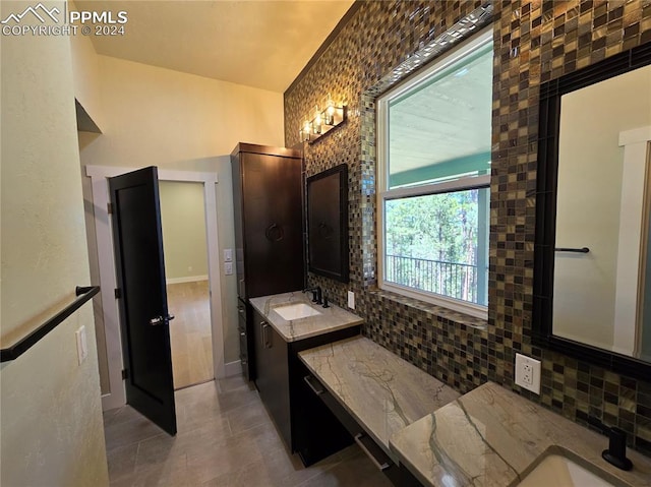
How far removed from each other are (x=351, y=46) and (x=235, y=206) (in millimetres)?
1728

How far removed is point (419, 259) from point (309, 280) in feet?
4.05

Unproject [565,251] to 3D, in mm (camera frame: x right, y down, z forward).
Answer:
(815, 28, 921)

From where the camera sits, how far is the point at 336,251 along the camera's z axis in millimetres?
2178

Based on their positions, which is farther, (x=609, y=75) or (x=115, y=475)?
(x=115, y=475)

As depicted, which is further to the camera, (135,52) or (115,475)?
(135,52)

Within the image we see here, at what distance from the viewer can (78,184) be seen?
3.74 feet

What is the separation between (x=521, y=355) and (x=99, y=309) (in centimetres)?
305

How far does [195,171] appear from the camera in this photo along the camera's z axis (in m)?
2.69

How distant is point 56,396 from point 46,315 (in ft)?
0.88

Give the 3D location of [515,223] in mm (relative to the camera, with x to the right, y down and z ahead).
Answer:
(738, -79, 1053)

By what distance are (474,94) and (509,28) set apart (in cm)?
60

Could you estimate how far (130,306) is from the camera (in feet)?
7.72

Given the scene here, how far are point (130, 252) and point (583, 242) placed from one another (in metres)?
2.82

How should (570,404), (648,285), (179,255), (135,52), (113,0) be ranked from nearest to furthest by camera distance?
1. (648,285)
2. (570,404)
3. (113,0)
4. (135,52)
5. (179,255)

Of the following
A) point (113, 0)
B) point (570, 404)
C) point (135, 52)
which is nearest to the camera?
point (570, 404)

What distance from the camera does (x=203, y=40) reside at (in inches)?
84.0

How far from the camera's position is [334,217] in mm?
2186

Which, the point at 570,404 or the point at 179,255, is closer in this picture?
the point at 570,404

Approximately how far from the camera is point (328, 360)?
1.59m

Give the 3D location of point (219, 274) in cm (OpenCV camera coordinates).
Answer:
(-110, 32, 281)

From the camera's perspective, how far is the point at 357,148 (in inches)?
75.6

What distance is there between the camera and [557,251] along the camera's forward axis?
0.94 metres
